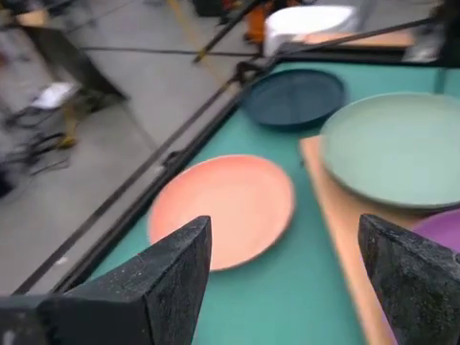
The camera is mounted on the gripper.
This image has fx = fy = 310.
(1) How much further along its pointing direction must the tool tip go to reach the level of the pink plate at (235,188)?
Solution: Around 0.325 meters.
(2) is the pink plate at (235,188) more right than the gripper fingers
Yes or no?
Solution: No.
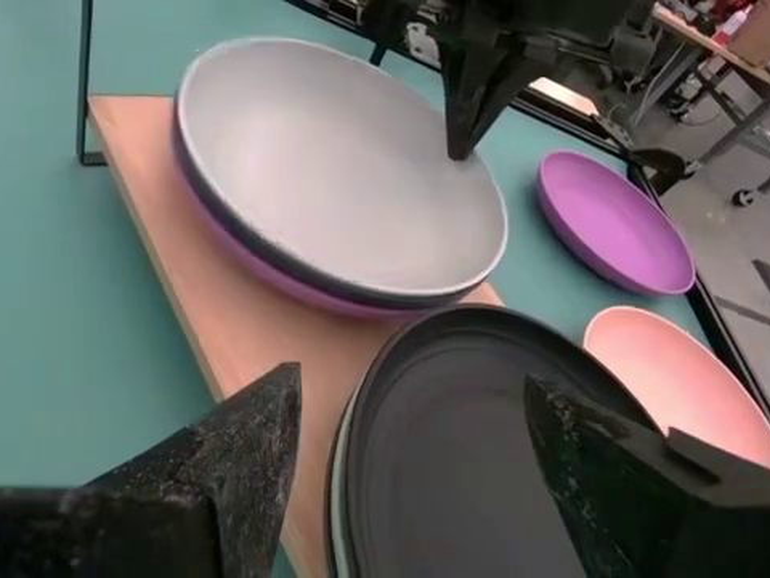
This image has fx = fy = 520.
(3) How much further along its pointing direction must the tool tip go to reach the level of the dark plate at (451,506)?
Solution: Around 0.068 meters.
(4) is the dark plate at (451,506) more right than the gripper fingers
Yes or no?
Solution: Yes.
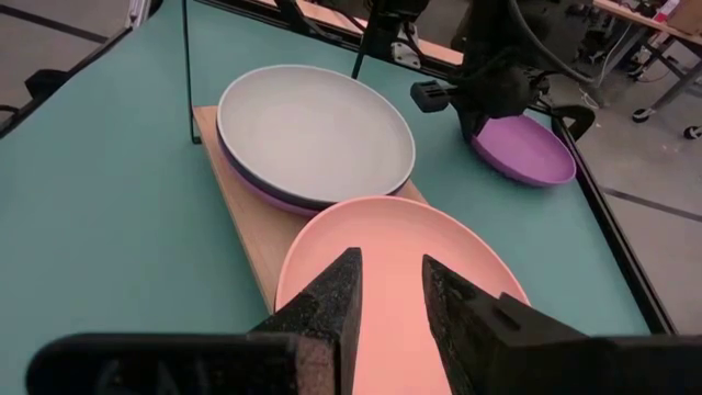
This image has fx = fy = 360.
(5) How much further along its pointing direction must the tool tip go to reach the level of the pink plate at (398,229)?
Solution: Around 0.166 meters.
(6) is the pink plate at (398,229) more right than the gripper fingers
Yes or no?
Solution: Yes.
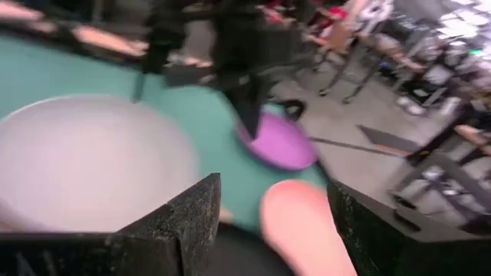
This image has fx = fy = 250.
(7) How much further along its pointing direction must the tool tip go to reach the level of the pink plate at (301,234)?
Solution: Around 0.229 meters.
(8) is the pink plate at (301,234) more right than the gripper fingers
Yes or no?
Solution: Yes.
